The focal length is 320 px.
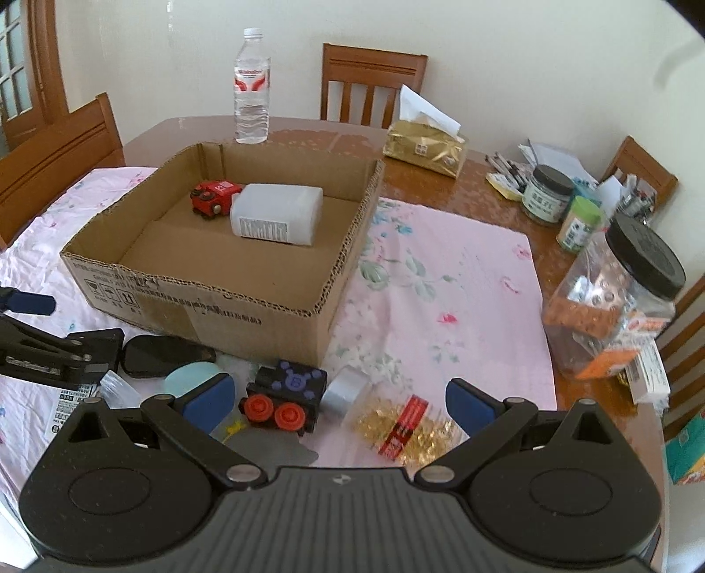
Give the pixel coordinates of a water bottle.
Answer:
(251, 88)

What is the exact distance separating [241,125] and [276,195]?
305 mm

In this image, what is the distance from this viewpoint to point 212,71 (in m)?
1.093

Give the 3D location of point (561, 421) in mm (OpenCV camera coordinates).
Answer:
(63, 34, 75)

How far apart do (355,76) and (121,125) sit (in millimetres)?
1323

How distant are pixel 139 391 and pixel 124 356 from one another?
3.3 cm

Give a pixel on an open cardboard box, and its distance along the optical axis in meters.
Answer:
(247, 318), 0.201 meters

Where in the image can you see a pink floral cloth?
[454,282]

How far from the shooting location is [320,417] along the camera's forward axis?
22.7 cm

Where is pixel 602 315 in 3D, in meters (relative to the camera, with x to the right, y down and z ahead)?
(0.228, 0.011, 0.221)

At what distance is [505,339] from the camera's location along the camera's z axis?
0.926ft

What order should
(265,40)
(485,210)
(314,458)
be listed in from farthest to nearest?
(265,40), (485,210), (314,458)

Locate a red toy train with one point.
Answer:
(214,199)

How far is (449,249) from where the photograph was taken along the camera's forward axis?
0.363m

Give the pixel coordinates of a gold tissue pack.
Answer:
(425, 146)

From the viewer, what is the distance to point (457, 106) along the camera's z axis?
1.060m

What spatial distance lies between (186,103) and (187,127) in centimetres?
90.5

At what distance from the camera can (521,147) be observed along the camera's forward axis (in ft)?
3.306

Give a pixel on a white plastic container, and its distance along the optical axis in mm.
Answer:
(278, 214), 299 mm

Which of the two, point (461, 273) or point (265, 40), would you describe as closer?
point (461, 273)

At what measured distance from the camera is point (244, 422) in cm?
18.5

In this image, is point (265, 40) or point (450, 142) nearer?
point (450, 142)

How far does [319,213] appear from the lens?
33.3cm
